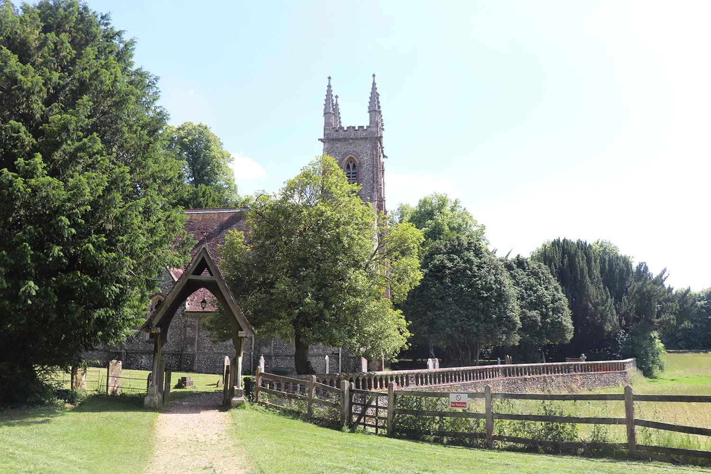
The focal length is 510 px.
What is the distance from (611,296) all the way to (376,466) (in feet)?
171

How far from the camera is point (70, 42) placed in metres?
16.1

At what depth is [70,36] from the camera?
1594cm

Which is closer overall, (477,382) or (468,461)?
(468,461)

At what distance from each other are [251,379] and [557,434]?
30.6 feet

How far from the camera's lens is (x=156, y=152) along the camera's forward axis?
1625 centimetres

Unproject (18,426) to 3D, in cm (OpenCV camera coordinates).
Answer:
(-705, 396, 1066)

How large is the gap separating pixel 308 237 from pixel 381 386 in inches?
275

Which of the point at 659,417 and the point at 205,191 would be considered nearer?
the point at 659,417

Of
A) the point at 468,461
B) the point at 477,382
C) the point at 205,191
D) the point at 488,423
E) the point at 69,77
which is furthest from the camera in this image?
the point at 205,191

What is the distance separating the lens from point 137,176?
1570cm

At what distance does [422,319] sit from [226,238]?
20894 mm

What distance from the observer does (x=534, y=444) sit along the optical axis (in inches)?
444

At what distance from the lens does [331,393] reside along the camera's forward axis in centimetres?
1512

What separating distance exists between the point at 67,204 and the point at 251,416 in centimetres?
702

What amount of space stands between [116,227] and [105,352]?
1875 centimetres

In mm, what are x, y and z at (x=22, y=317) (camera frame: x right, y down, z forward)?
(-7906, 1916, 12078)

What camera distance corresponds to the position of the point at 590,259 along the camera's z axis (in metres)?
54.6

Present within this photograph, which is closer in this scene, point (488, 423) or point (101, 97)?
point (488, 423)

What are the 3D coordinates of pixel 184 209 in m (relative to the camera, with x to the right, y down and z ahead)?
(-13.02, -2.11, 38.81)

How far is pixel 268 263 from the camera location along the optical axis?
62.8 feet

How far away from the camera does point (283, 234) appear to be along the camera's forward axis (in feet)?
63.8

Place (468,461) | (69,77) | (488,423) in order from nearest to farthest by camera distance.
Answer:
1. (468,461)
2. (488,423)
3. (69,77)
